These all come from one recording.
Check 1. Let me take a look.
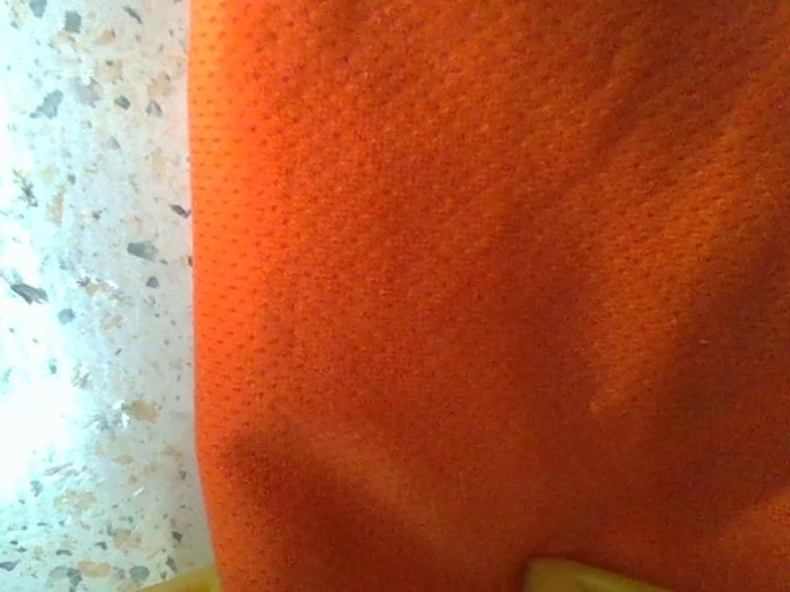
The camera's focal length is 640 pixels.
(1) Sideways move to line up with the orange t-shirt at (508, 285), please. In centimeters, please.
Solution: 1.4 centimeters to the right
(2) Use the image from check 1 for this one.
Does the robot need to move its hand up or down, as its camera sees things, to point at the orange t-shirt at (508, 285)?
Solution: up
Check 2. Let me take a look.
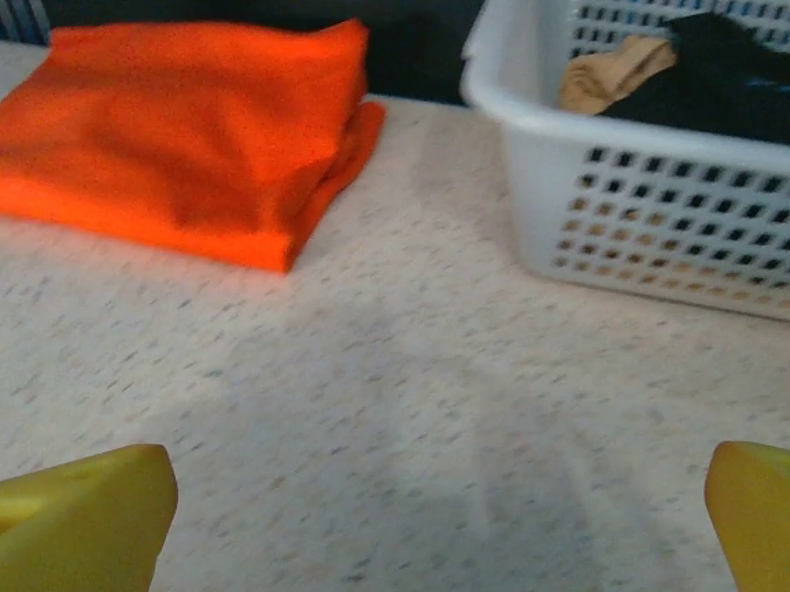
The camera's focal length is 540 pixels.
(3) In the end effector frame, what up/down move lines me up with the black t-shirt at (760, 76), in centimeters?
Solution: 3.9 centimeters up
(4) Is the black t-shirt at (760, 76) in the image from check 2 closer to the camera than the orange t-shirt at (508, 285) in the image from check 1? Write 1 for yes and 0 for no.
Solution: 0
